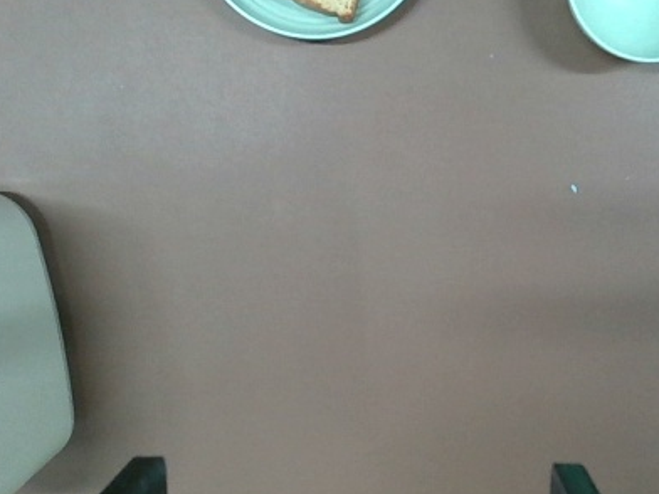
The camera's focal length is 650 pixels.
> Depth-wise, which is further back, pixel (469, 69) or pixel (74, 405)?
Pixel (74, 405).
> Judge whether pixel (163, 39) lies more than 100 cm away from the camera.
No.
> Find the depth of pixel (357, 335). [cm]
Around 59.2 cm.
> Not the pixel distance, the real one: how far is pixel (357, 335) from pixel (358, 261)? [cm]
Around 6.8 cm.
